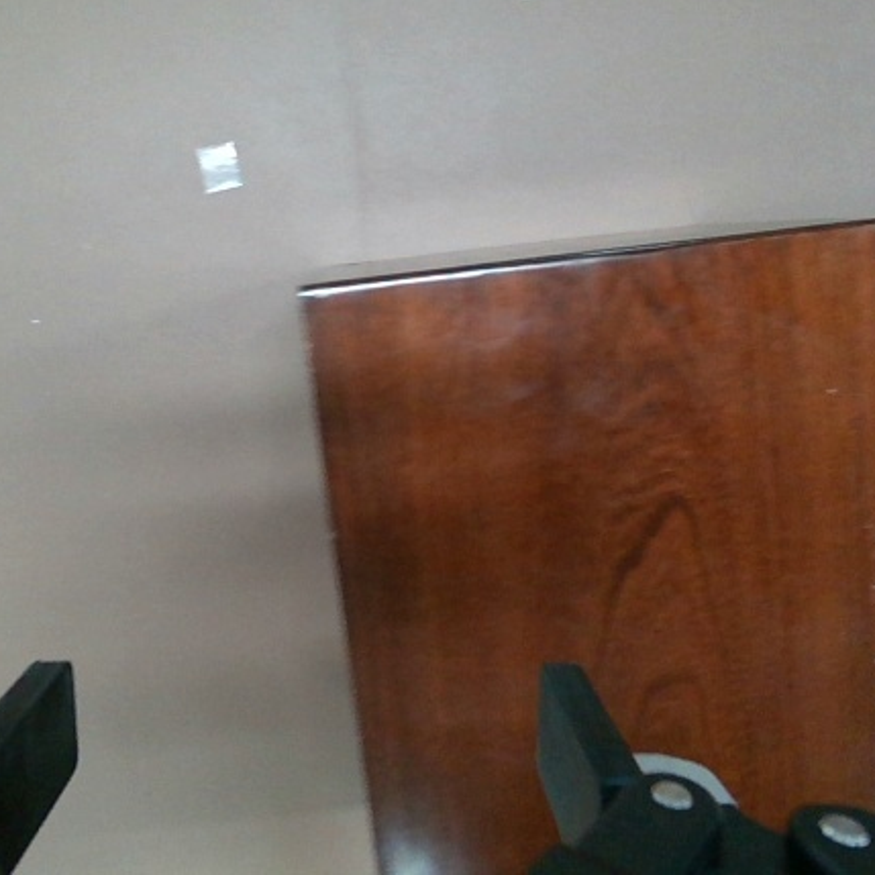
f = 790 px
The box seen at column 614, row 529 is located 0.233 m from the end effector's fingertips.
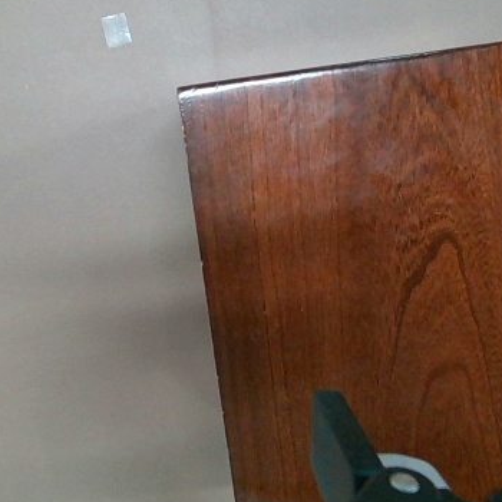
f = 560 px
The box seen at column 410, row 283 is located 0.248 m from the end effector's fingertips.
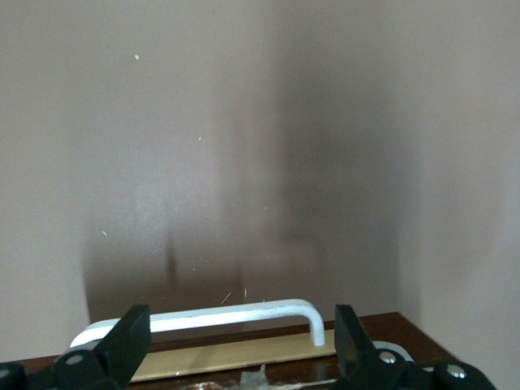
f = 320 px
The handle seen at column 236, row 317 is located 0.052 m from the end effector's fingertips.
